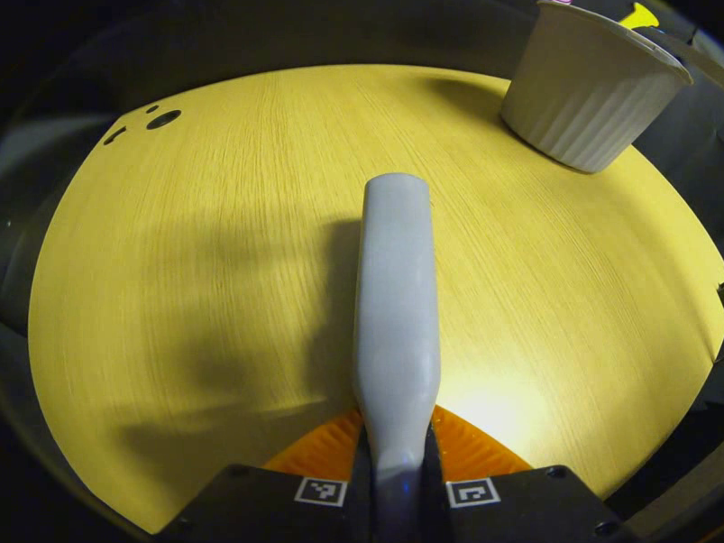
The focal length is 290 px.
Could you tell me how far apart the broom located at (397, 299) and point (196, 181) really are? -> 200 millimetres
How much distance separates the camera from point (589, 201)? -> 242 millimetres
What's the z-distance of the broom located at (397, 299) from the camera? -> 118 millimetres
